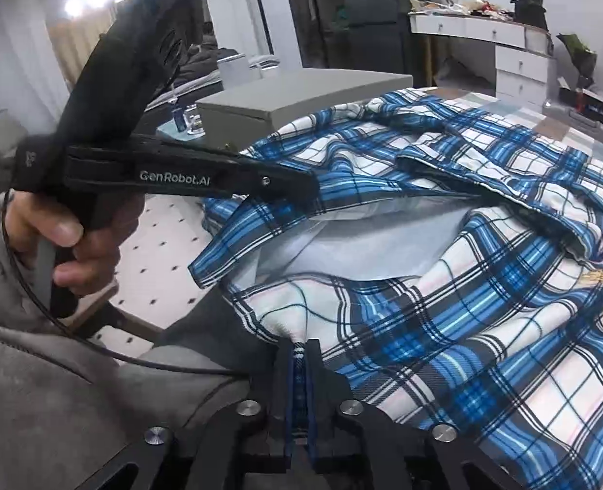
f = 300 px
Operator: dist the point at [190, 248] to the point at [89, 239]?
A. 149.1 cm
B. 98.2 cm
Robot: B
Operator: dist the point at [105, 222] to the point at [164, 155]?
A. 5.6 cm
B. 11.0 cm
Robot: A
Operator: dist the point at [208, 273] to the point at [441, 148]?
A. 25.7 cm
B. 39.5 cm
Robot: A
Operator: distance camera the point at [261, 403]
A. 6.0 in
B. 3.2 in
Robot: B
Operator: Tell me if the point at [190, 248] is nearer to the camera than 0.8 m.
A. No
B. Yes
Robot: A
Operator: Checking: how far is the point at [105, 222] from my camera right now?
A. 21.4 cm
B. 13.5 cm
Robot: B
